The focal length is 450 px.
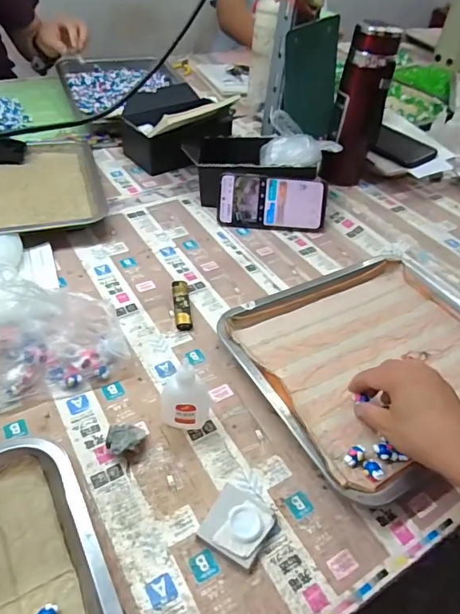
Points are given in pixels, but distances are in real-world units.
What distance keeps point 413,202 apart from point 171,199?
391mm

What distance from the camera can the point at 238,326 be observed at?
0.52 metres

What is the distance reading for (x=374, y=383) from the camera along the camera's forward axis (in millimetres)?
412

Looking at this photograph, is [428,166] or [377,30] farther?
[428,166]

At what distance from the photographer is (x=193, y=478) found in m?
0.39

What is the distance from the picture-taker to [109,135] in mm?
845

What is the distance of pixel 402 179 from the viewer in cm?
76.9

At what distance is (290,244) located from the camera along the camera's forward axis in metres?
0.66

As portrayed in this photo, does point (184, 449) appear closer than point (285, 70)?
Yes

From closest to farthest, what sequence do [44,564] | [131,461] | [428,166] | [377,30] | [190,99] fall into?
[44,564] < [131,461] < [377,30] < [428,166] < [190,99]

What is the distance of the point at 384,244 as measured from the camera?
26.16 inches

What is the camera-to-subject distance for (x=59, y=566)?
33.0 cm

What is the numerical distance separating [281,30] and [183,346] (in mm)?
488

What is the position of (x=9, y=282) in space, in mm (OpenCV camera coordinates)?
(-209, -23, 424)

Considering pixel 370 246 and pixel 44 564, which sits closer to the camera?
pixel 44 564

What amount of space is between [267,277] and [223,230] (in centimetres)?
11.9

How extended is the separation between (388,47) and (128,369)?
1.825 ft

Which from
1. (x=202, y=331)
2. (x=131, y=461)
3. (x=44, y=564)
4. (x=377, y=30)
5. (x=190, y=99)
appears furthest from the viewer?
(x=190, y=99)

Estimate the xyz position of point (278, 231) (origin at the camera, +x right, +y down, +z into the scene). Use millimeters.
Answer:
(74, -115, 683)

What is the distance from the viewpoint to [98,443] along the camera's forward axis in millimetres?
410

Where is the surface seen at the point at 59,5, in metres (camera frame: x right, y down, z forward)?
(-0.820, -1.451, 2.185)

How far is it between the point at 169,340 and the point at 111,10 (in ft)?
7.79

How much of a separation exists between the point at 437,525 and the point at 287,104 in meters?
0.61
